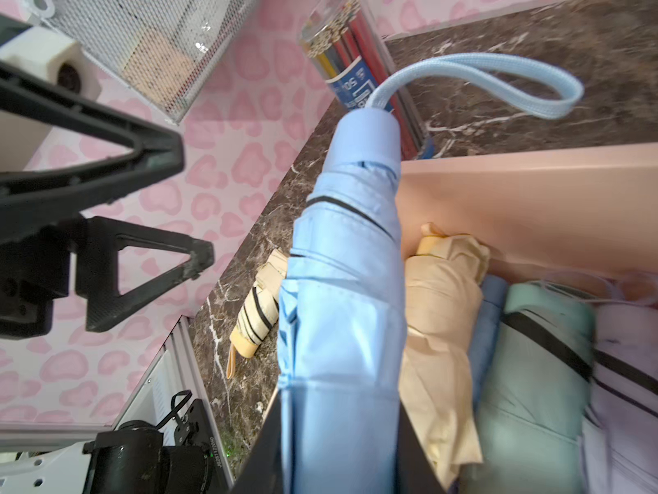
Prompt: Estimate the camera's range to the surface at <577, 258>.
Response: Approximately 18.8 cm.

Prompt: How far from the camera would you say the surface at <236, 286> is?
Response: Looks like 53.8 cm.

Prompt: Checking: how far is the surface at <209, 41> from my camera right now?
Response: Estimated at 39.0 cm.

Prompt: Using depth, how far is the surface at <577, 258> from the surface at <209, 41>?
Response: About 48.2 cm.

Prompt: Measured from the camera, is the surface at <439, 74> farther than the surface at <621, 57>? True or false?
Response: False

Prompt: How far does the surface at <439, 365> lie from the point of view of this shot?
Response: About 16.6 cm from the camera.

